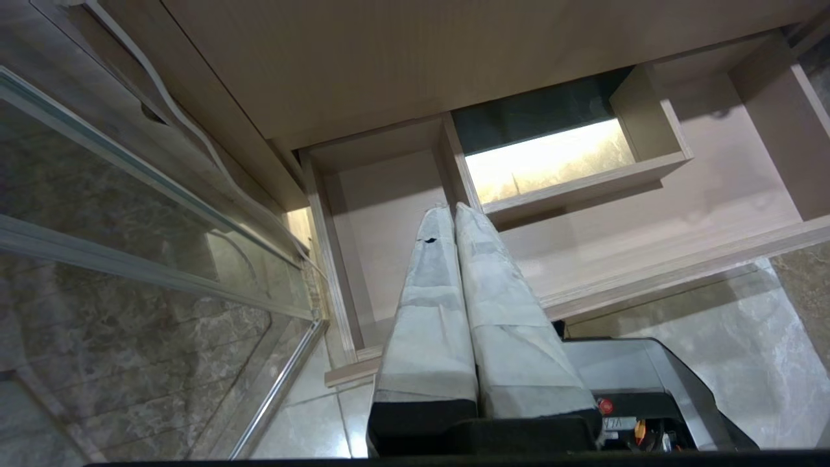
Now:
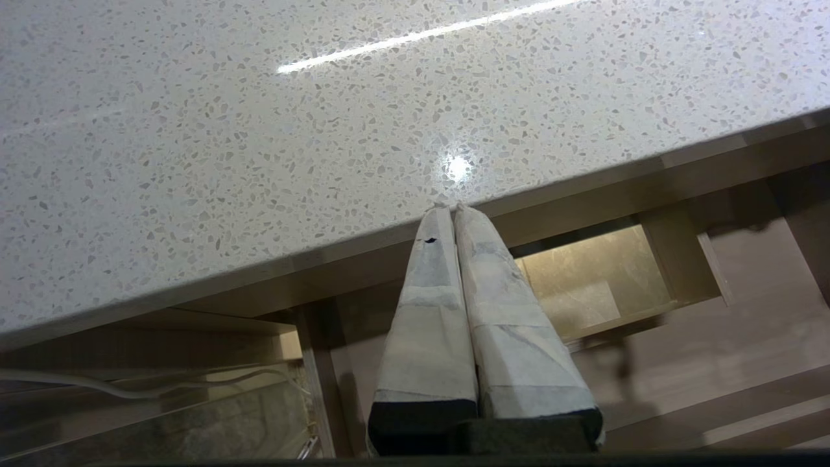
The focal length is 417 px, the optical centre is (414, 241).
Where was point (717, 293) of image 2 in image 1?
[677, 149]
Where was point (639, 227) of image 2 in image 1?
[614, 119]
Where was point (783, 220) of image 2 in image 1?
[742, 107]
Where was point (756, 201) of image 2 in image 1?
[718, 92]
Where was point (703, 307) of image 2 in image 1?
[671, 181]
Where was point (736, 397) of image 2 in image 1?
[702, 256]
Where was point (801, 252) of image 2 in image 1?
[758, 133]
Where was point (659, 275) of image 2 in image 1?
[632, 157]
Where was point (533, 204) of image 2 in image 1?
out of view
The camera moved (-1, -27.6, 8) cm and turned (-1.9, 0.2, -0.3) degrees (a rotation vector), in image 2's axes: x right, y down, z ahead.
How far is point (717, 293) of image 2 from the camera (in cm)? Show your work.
Same point in image 1: (677, 149)
Lens distortion: small
Without the rotation = (677, 149) rotated by (1.9, -0.2, 0.3) degrees = (678, 136)
Shift in y = 136 - 293 = -157 px
Pixels from centre = 136 - 241 = -105 px
Depth = (focal length * move down - pixels from centre * move ahead) / shift = (417 * (-27.6) - (-105) * 8) / (-157) = (-11509.2 - (-840)) / (-157) = -10669.2 / (-157) = 68.0 cm
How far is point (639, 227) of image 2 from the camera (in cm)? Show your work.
Same point in image 1: (614, 119)
Lens distortion: small
Without the rotation = (614, 119) rotated by (1.9, -0.2, 0.3) degrees = (615, 105)
Shift in y = 105 - 227 = -122 px
Pixels from centre = 105 - 241 = -136 px
Depth = (focal length * move down - pixels from centre * move ahead) / shift = (417 * (-27.6) - (-136) * 8) / (-122) = (-11509.2 - (-1088)) / (-122) = -10421.2 / (-122) = 85.4 cm
